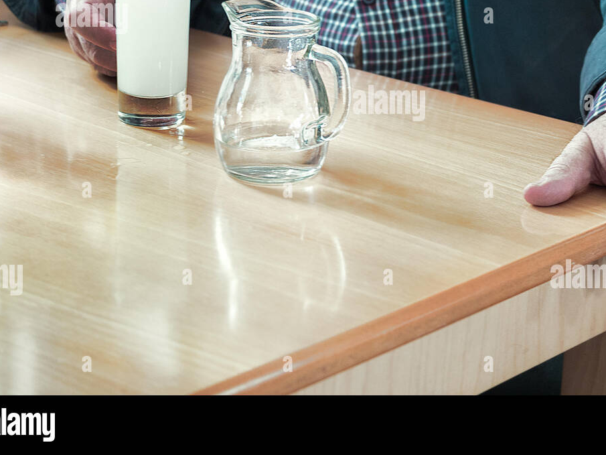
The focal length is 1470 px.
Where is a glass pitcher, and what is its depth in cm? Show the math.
Location: (278, 94)
Edge pixels: (276, 183), (278, 5)
Apparent size = sqrt((278 - 276)^2 + (183 - 5)^2) = 178 px
Physical size: about 12.4 cm
Depth = focal length * physical size / apparent size = 1470 * 12.4 / 178 = 102.4 cm
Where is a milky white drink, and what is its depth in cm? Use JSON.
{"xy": [153, 23], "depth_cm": 110.9}
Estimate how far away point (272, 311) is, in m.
0.861
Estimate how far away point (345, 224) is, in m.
0.969
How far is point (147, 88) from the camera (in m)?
1.120
